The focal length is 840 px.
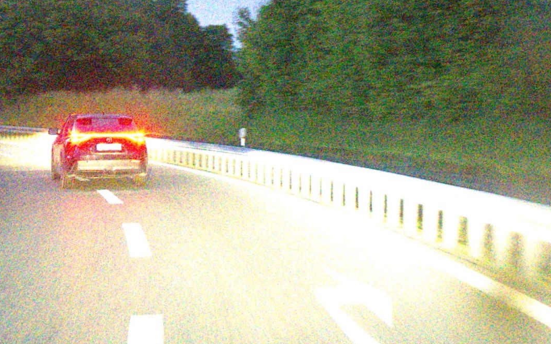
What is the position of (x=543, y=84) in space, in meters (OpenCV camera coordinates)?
(4.75, -1.47, 14.72)

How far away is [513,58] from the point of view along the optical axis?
15.1 metres

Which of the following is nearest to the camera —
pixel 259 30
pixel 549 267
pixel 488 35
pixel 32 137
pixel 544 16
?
pixel 549 267

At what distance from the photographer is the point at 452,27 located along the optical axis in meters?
17.1

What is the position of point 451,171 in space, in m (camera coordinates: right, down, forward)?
(2.81, -0.01, 13.36)

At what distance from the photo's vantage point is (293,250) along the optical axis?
397 inches

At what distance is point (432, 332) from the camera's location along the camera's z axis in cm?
617

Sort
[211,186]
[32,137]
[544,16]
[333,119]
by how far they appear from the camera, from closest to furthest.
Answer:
[544,16] → [211,186] → [333,119] → [32,137]

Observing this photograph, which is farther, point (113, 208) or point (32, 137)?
point (32, 137)

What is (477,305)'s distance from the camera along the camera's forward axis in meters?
7.00

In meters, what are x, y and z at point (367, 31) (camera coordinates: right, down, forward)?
(2.30, -3.38, 20.88)

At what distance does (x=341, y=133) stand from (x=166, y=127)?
1325cm

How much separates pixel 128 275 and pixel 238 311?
1.94m

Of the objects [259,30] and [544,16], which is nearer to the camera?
[544,16]

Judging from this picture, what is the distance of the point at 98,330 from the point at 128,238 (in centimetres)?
478

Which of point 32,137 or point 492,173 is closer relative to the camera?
point 492,173

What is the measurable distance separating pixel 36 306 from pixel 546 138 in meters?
8.82

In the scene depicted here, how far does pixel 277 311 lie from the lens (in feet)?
22.7

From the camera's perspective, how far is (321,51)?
24.5 m

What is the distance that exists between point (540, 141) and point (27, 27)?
46.5 meters

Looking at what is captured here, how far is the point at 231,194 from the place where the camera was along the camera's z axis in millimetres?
17166

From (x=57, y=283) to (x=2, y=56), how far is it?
5014 centimetres

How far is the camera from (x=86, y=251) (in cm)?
1011
